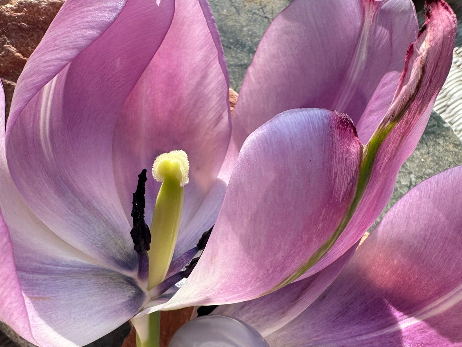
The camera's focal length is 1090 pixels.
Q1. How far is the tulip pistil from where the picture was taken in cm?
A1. approximately 19.8 centimetres

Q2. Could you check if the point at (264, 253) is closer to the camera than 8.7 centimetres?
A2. no

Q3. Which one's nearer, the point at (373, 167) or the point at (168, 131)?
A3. the point at (373, 167)

